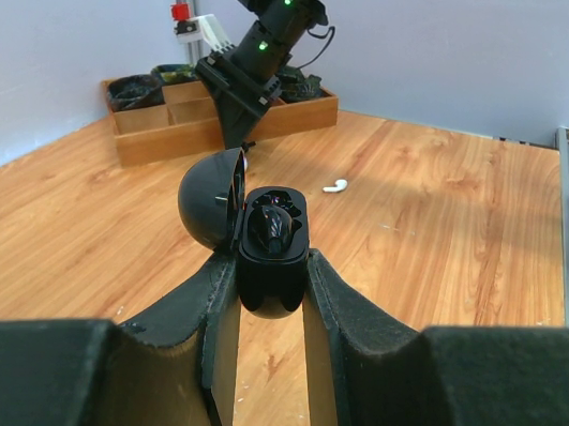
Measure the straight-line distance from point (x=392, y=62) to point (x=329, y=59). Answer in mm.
I'd say 123 mm.
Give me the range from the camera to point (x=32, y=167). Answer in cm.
Somewhere near 58.4 cm.
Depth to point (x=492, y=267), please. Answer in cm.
I'd estimate 42.1 cm.
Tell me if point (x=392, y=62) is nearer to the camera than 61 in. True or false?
true
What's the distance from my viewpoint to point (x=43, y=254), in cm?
Maybe 43.6 cm.
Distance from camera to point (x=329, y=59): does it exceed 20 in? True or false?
true
